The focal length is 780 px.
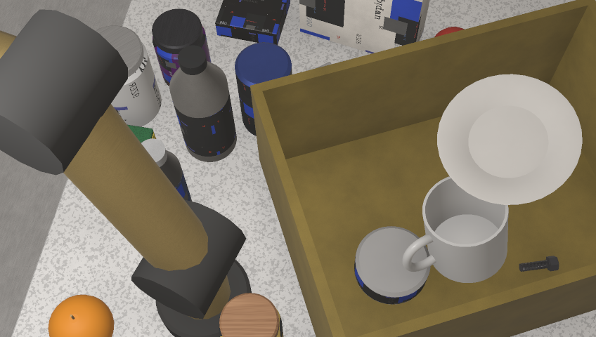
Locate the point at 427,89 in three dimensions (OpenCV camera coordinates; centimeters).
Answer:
(15.5, -9.4, 92.7)

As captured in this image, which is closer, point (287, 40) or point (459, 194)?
point (459, 194)

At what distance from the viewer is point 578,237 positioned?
0.921 metres

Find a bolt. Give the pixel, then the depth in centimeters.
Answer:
[540,265], 89.4 centimeters

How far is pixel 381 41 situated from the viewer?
1.019 meters

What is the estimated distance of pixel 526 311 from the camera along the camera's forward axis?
77.5cm

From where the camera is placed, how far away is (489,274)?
2.818 ft

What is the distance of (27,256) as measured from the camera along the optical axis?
5.946ft

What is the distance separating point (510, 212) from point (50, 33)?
60.3cm

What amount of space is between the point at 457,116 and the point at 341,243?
0.671 feet

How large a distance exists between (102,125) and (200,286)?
0.219 metres

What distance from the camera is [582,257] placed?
2.985ft

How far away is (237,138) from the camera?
993 mm

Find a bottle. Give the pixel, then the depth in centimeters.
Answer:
(203, 106), 86.4 centimeters

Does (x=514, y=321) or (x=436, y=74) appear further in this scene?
(x=436, y=74)

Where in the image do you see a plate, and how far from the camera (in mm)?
(509, 139), 839 mm

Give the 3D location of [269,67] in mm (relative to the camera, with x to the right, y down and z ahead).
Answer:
(-33, -117, 895)

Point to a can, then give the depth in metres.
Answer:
(388, 267), 0.871 metres

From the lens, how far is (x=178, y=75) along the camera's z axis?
0.858 m

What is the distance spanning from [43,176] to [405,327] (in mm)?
1407
